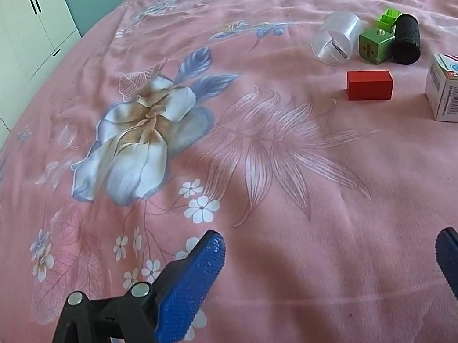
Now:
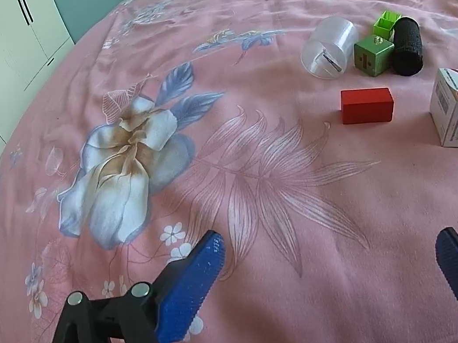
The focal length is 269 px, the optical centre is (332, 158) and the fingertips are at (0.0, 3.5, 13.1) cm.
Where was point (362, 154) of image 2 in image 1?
[365, 123]
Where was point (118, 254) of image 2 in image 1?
[135, 208]
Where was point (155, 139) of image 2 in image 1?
[174, 112]
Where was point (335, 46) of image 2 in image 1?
[342, 34]
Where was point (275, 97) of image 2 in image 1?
[288, 78]
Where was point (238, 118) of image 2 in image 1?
[254, 94]
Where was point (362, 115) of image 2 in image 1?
[365, 92]
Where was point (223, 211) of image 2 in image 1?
[240, 167]
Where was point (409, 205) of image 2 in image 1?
[406, 164]
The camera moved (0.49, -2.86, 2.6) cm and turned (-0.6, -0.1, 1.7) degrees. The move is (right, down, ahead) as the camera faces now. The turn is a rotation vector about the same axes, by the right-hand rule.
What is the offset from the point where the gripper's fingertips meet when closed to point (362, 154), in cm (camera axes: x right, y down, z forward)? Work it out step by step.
Match in image 1: (365, 123)
Lens distortion: small
With the camera's turn undone = (365, 123) rotated by (0.6, 0.1, -1.7) degrees = (364, 119)
Disparity in y = 119 - 154 = -35 px
Pixels from centre = 119 - 158 = -39 px
Depth = (focal length * move down - pixels from centre * move ahead) / disparity = (269 * (-2.86) - (-39) * 2.6) / (-35) = (-769.34 - (-101.4)) / (-35) = -667.94 / (-35) = 19.1 cm
Right of the camera = (x - centre x) * depth / focal length = (362 - 332) * 19.1 / 269 = 2.1 cm
Down from the camera = (y - centre y) * depth / focal length = (154 - 158) * 19.1 / 269 = -0.3 cm
Offset = (right, down, depth) - fingertips = (2.1, -0.3, 19.1) - (0.0, 3.5, 13.1) = (2.1, -3.8, 6.0) cm
If I closed now, would that point be between the fingertips? no
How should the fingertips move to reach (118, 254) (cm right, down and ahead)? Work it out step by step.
Match in image 1: (135, 208)
Lens distortion: too large to triangulate
Estimated depth ~ 14.3 cm
Right of the camera ~ -15.9 cm
Down from the camera ~ 7.1 cm
Offset = (right, down, depth) - fingertips = (-15.9, 7.1, 14.3) - (0.0, 3.5, 13.1) = (-15.9, 3.6, 1.2) cm
If I closed now, would that point be between the fingertips? no
